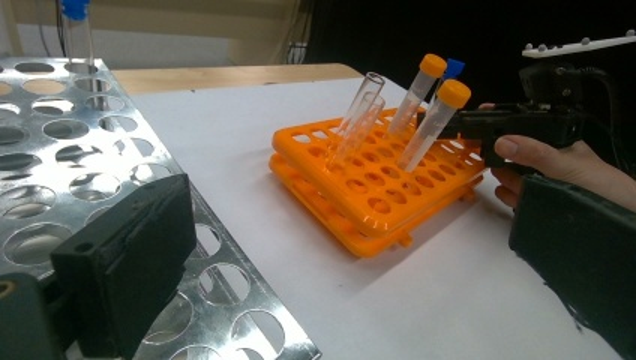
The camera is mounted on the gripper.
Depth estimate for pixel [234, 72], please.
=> 51 cm
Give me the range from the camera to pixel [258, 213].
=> 26 cm
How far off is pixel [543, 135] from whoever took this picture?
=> 28 cm
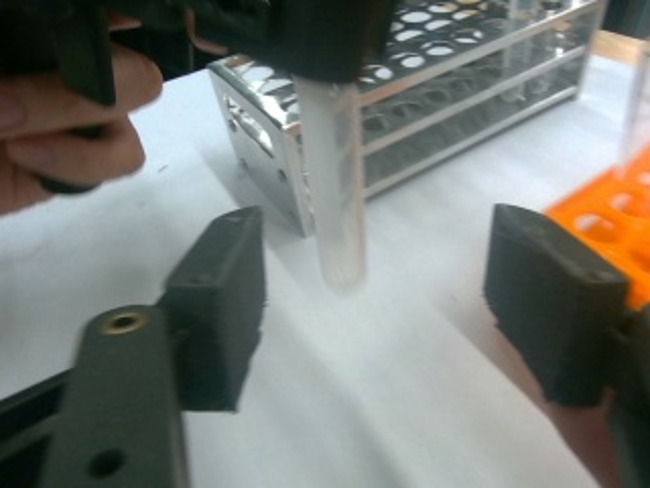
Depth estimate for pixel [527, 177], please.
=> 27 cm
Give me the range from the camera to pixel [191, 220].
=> 28 cm
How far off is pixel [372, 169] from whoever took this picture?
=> 26 cm
